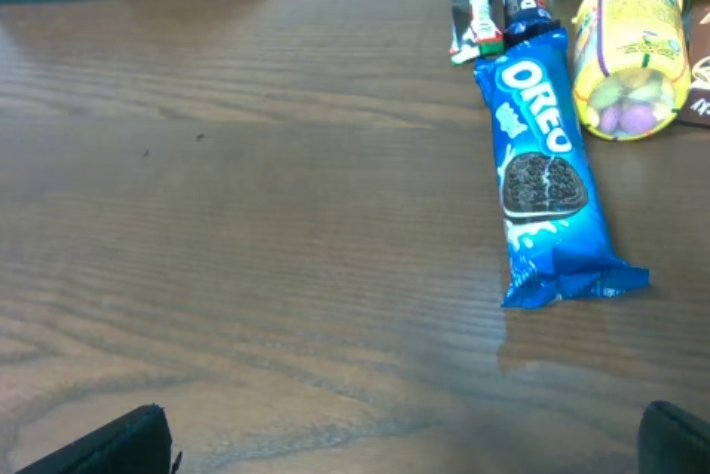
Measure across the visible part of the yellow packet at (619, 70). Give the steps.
Real size ≈ 5.5 cm
Edges: (575, 70), (689, 70)
Size in the image = 689 - 575 = 114 px
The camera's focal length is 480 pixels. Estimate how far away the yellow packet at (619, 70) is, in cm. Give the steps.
Distance from the camera = focal length * real size / size in the image = 480 * 5.5 / 114 = 23.2 cm
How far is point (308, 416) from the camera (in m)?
0.207
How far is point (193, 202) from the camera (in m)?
0.290
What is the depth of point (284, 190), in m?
0.286
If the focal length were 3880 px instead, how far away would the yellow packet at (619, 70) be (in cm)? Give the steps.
Distance from the camera = focal length * real size / size in the image = 3880 * 5.5 / 114 = 187.2 cm
